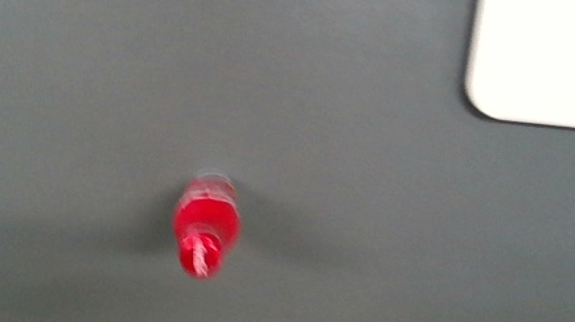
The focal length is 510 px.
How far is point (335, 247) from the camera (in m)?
0.500
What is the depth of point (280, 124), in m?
0.482
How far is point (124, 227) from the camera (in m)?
0.492
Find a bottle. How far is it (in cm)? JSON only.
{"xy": [206, 218], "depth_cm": 39.1}
